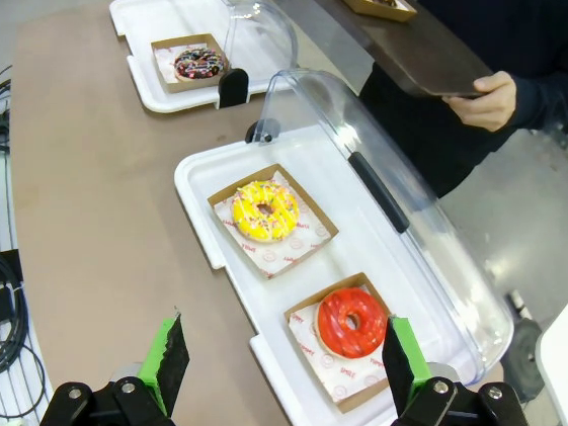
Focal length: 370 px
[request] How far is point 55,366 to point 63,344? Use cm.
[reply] 3.1 cm
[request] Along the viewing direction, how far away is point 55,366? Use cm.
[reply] 36.2 cm
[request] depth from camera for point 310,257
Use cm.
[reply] 50.8 cm
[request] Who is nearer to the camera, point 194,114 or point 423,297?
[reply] point 423,297
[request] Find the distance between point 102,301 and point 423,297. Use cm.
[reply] 45.5 cm
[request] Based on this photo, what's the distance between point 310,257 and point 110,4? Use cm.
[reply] 76.2 cm
